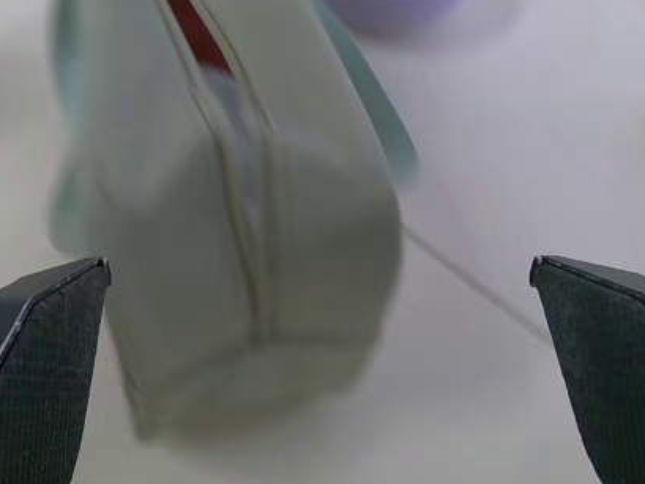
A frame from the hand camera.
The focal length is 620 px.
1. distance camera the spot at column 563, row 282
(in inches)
3.9 in
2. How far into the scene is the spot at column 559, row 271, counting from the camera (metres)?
0.102 m
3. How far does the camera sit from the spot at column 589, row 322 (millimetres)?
92 mm
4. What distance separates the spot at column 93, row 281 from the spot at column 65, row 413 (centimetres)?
2.3 cm
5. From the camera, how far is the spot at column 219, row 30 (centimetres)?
16.8 cm
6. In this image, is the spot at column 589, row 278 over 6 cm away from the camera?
yes
